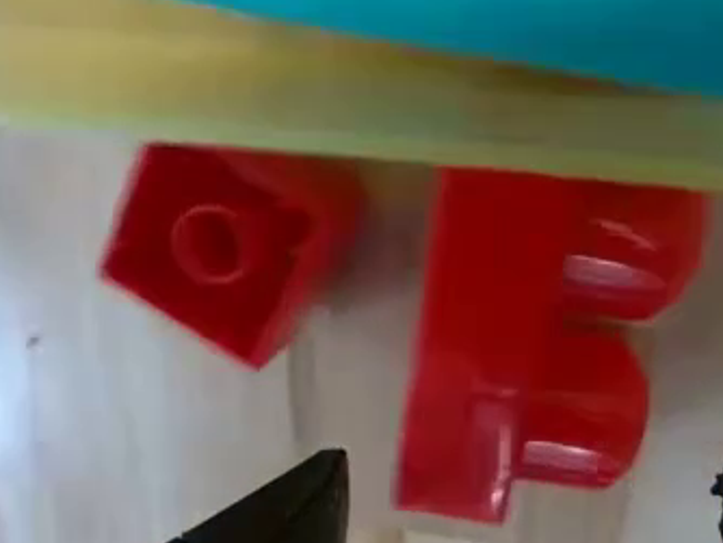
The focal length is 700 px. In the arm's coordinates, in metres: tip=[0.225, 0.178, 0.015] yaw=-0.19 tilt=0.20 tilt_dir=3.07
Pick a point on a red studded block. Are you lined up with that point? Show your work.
Red studded block: pixel (522, 368)
Where the gripper would land: (530, 474)
Gap right in the image ≈ -0.001 m
Gap up in the image ≈ 0.018 m
Image right, in the arm's axes = (cos(yaw), sin(yaw)) = (cos(-0.19), sin(-0.19)) = (0.982, -0.189)
Image up, in the arm's axes = (-sin(yaw), cos(yaw)) = (0.189, 0.982)
Move = gap right × image right + gap up × image up = -0.001 × (0.982, -0.189) + 0.018 × (0.189, 0.982) = (0.002, 0.018) m
Target = tip + move = (0.225, 0.178) + (0.002, 0.018) = (0.227, 0.196) m
Length of the move = √(0.002² + 0.018²) = 0.018 m
Lined up (within 0.02 m)? 0.018 < 0.02, so yes
